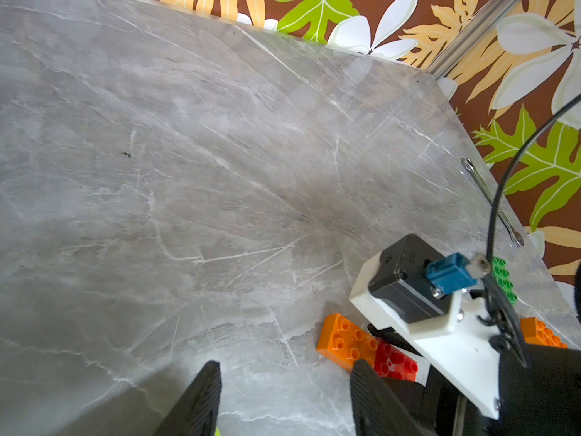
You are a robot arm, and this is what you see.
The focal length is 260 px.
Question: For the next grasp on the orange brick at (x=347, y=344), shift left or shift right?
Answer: Right

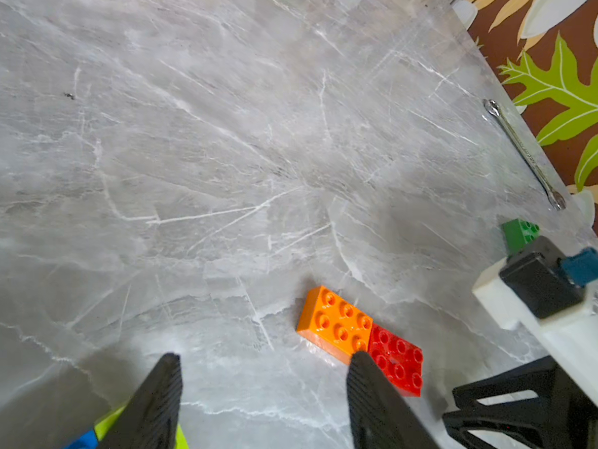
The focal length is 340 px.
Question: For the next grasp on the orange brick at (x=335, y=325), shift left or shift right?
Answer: Right

